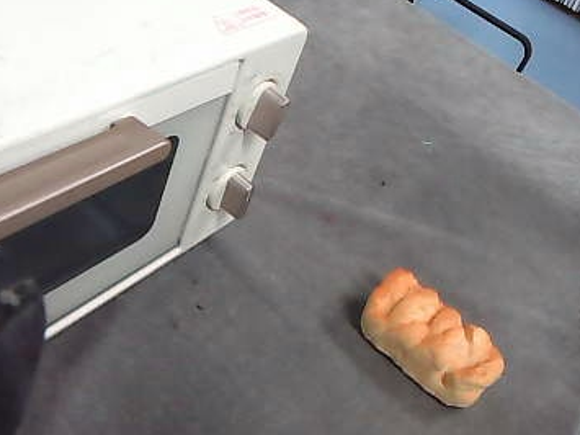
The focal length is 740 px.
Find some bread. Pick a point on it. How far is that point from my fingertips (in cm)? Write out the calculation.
Where the fingertips would meet: at (322, 301), depth ≈ 12.3 cm
Bread: at (443, 352), depth ≈ 51.8 cm
Ahead = object depth - fingertip depth = 51.8 - 12.3 = 39.5 cm
Right of the fingertips ≈ 8.8 cm
Down from the fingertips ≈ 13.0 cm
Straight-line distance = √(ahead² + right² + down²) = √(39.5² + 8.8² + 13.0²) = 42.5 cm
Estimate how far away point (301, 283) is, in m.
0.582
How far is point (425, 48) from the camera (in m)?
0.982
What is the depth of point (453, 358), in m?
0.517
